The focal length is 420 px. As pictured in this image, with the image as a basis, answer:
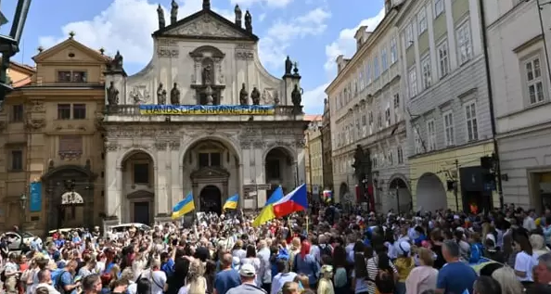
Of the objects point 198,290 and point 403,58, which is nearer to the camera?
point 198,290

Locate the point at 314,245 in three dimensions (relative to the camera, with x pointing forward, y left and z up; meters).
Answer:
(9.83, -0.92, -2.30)

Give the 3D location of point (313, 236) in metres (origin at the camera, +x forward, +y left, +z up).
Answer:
(10.85, -0.99, -2.30)

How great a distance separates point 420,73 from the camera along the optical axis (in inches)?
948

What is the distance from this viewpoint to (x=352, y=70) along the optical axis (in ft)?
129

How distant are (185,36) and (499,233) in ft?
100

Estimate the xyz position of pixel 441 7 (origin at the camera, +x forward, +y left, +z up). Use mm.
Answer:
(21367, -8414, 7072)

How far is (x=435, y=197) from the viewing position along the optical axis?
81.0 ft

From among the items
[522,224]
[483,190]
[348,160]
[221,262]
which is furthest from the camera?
[348,160]

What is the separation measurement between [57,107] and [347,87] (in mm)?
26075

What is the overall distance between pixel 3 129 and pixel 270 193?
73.6ft

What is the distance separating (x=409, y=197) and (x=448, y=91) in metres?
10.9

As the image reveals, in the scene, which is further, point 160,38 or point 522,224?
point 160,38

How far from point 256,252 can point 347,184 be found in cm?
3125

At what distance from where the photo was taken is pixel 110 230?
88.8 feet

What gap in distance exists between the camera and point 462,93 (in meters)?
19.4

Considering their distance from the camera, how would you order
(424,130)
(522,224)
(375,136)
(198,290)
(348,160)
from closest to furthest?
(198,290) < (522,224) < (424,130) < (375,136) < (348,160)

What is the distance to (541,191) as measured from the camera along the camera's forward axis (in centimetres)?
1505

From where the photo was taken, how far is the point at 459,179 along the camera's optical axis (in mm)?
19986

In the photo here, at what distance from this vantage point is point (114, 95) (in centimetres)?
3306

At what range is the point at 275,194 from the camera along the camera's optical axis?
16.4 m

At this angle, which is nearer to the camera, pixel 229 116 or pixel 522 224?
pixel 522 224

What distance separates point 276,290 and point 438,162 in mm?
17441
